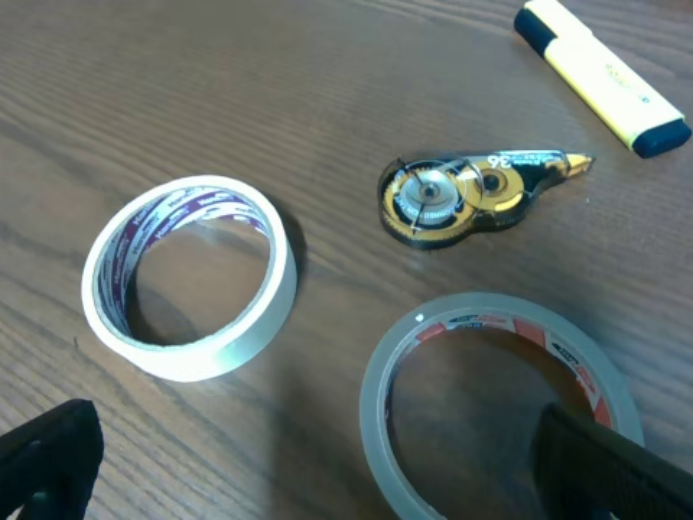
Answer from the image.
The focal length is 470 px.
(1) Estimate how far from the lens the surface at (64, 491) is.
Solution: Around 8.0 centimetres.
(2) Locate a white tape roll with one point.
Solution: (191, 279)
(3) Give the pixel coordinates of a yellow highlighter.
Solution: (598, 75)
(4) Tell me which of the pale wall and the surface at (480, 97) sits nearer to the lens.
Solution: I can't tell, because I don't see any pale wall.
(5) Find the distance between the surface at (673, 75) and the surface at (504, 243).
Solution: Around 13.9 centimetres.
